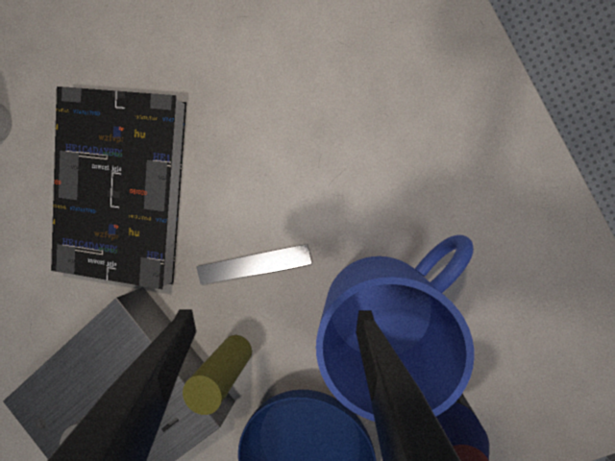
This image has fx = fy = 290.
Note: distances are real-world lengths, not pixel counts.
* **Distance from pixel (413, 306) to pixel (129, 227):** 27 cm
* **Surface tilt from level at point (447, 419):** 66°
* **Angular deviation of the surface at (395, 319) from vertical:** 90°
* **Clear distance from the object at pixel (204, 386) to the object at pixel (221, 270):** 5 cm
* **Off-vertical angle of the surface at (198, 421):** 90°
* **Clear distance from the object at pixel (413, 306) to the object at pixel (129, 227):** 15 cm
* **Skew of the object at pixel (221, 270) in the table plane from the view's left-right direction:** 12°
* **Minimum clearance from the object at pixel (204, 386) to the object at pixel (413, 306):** 8 cm
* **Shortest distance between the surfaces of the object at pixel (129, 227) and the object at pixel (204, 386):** 7 cm
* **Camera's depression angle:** 81°
